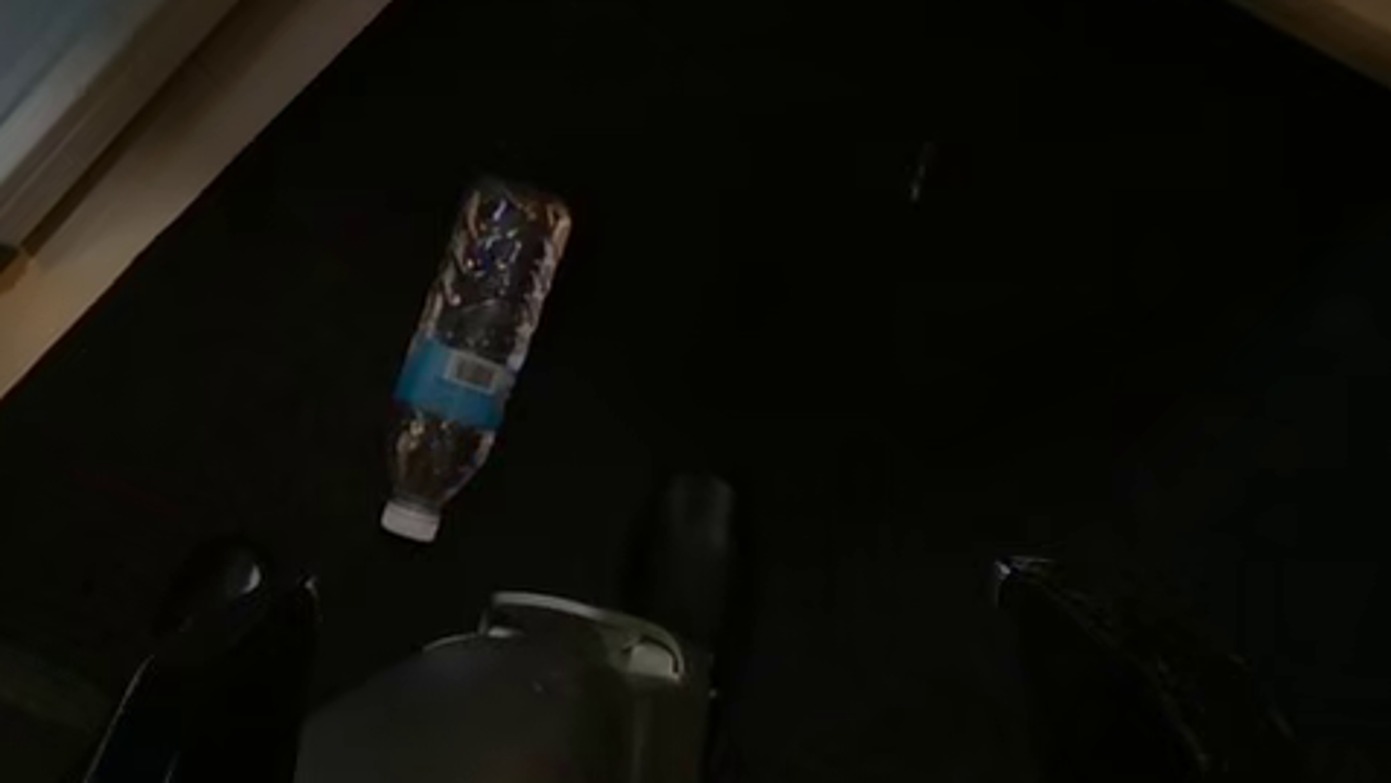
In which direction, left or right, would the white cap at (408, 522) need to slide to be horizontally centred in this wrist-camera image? Right
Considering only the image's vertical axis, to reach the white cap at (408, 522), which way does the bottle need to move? Down
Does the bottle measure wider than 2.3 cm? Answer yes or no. Yes
